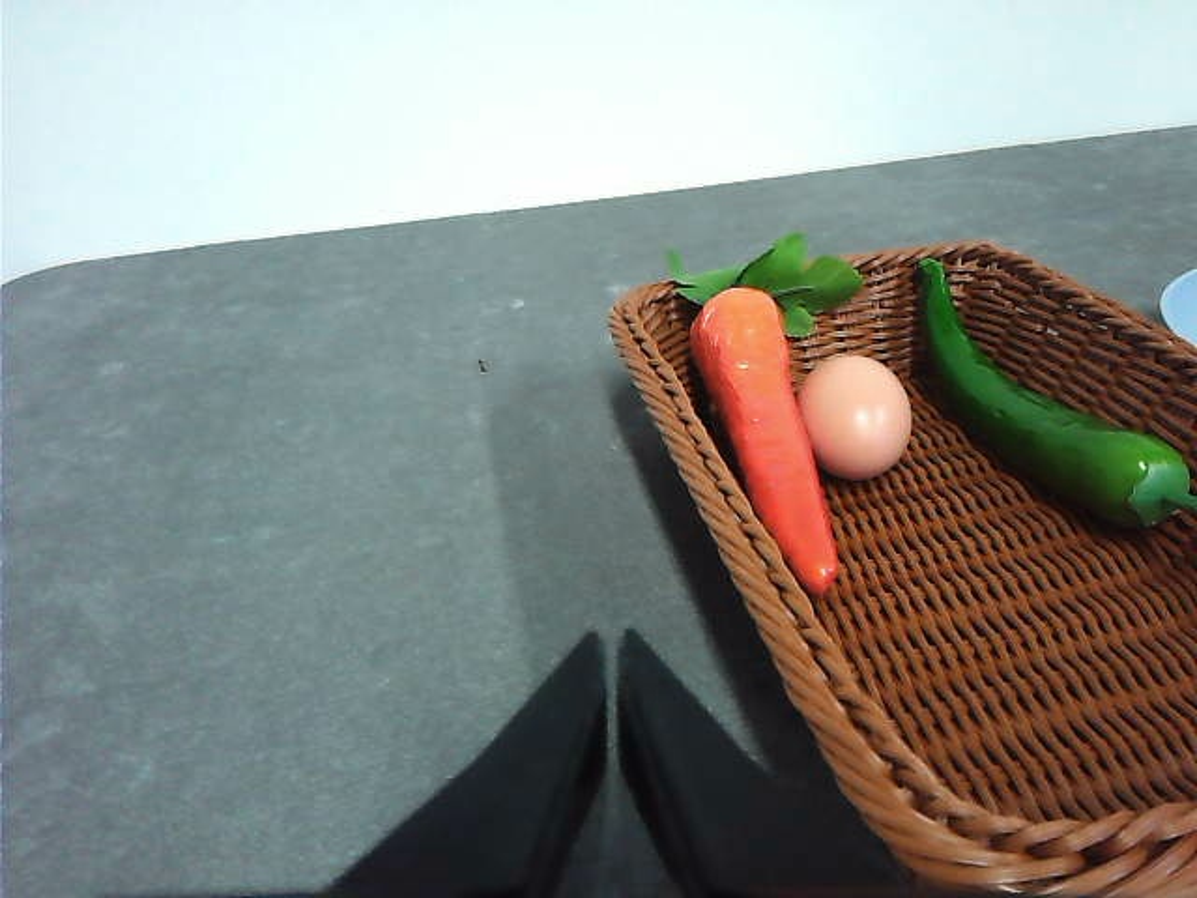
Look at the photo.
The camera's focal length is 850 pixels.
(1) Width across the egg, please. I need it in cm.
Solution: around 4.1 cm
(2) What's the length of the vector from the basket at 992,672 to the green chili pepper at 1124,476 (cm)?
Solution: around 8.6 cm
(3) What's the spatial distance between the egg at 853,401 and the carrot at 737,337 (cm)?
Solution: around 5.2 cm
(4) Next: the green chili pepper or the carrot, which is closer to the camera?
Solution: the green chili pepper
